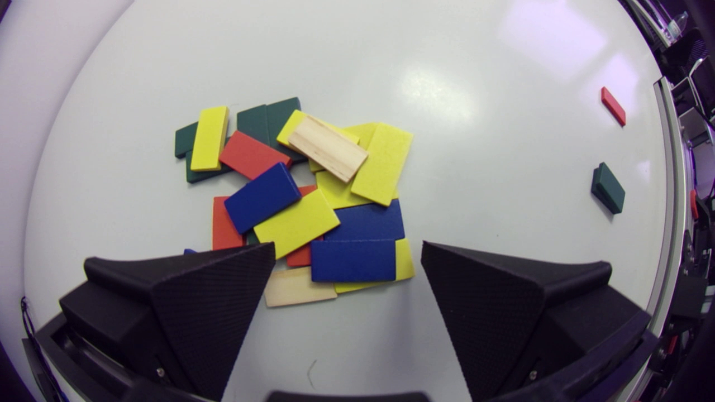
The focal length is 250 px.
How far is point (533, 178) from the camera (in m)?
0.133
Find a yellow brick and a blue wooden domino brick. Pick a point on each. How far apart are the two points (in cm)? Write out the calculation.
Yellow brick: at (209, 140), depth ≈ 14.0 cm
Blue wooden domino brick: at (353, 260), depth ≈ 12.2 cm
Difference across the image ≈ 11.0 cm
Depth difference = 14.0 - 12.2 = 1.8 cm
Straight-line distance = sqrt(difference across the image^2 + depth difference^2) = sqrt(11.0^2 + 1.8^2) = 11.1 cm
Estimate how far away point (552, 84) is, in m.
0.147
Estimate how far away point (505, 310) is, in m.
0.050
